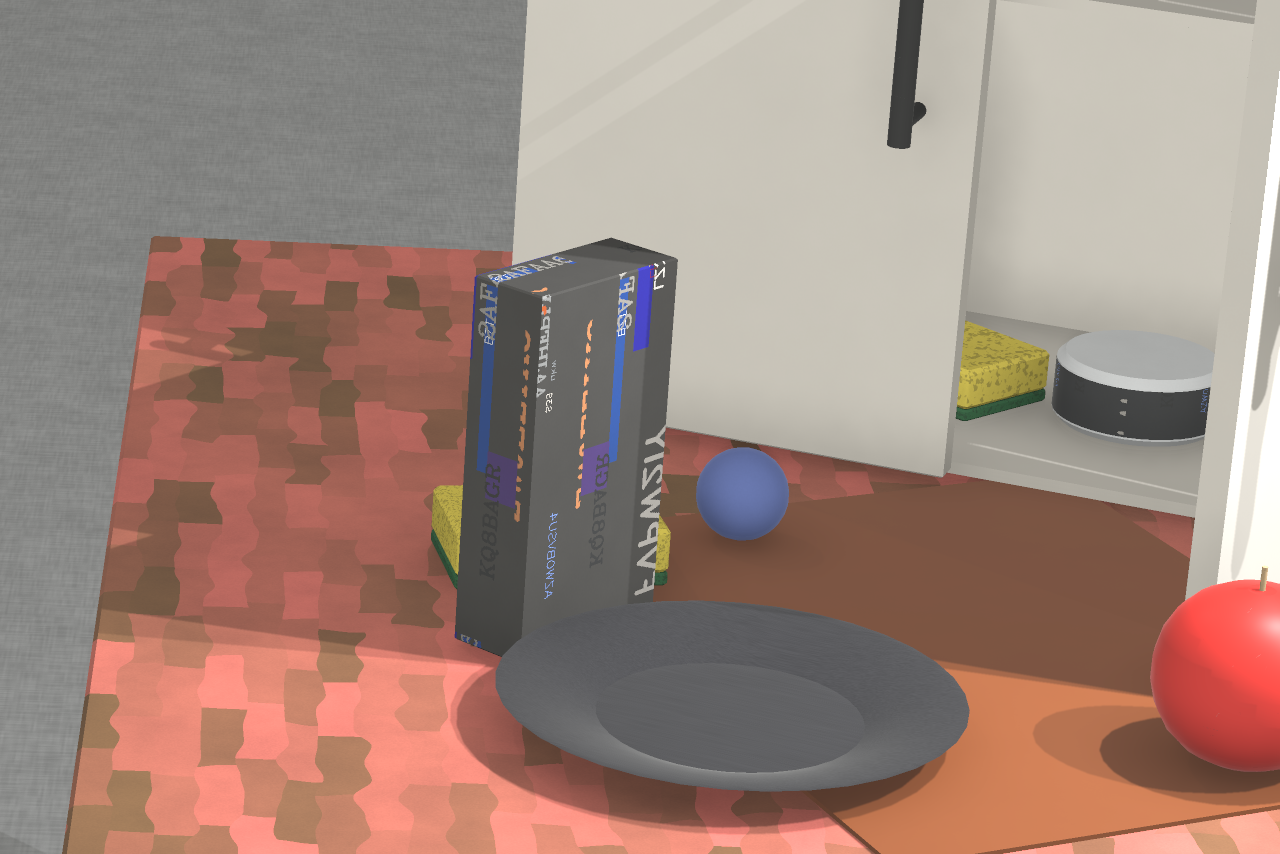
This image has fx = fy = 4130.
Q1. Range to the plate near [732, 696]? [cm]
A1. It's roughly 172 cm from the lens.

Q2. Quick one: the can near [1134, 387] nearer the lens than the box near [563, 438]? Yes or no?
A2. No.

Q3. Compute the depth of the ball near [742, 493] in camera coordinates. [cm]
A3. Looks like 188 cm.

